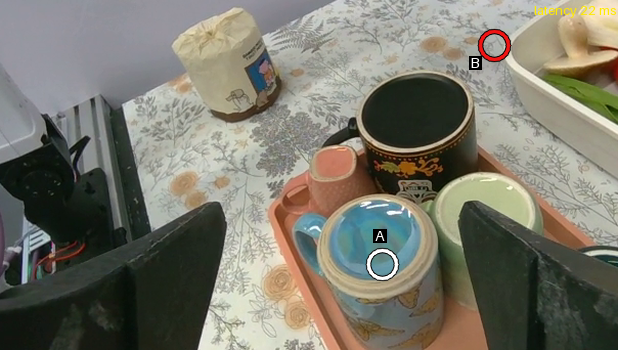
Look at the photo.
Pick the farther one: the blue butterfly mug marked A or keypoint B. keypoint B
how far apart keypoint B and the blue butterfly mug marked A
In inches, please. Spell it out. eighteen inches
